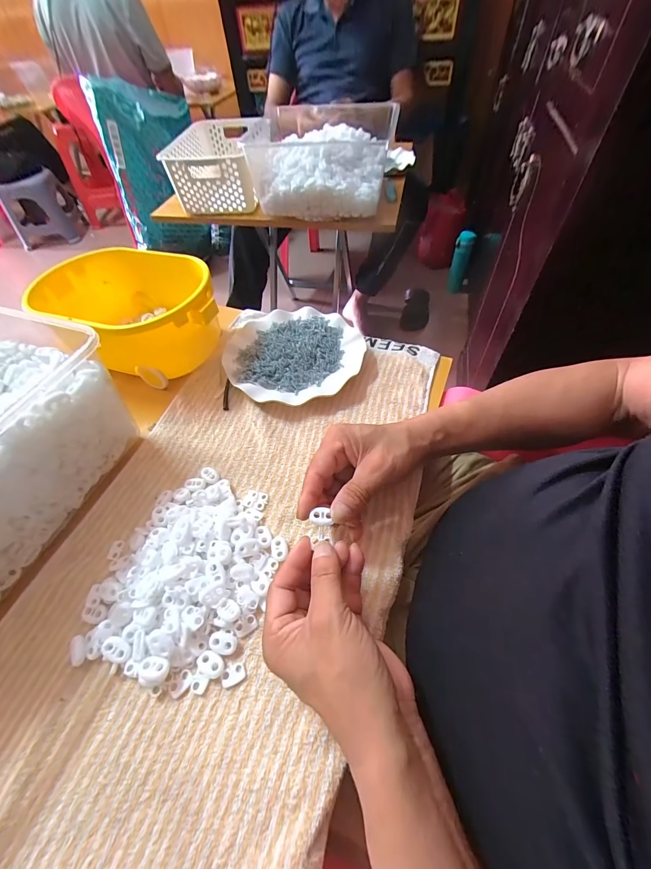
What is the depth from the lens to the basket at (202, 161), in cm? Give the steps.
Edges: (260, 119), (188, 214)
Physical size across the line of sight ≈ 29.6 cm
Apparent size = √((260 − 188)² + (214 − 119)²) = 119 px
Focal length ≈ 330 px
Distance from the camera = focal length × physical size / apparent size = 330 × 29.6 / 119 = 82.1 cm
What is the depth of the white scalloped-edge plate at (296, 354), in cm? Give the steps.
Edges: (222, 356), (364, 356)
Physical size across the line of sight ≈ 20.1 cm
Apparent size = 364 − 222 = 142 px
Distance from the camera = focal length × physical size / apparent size = 330 × 20.1 / 142 = 46.7 cm
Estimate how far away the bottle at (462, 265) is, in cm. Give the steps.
Edges: (469, 229), (452, 293)
Physical size across the line of sight ≈ 27.2 cm
Apparent size = √((469 − 452)² + (293 − 229)²) = 66 px
Distance from the camera = focal length × physical size / apparent size = 330 × 27.2 / 66 = 136.0 cm
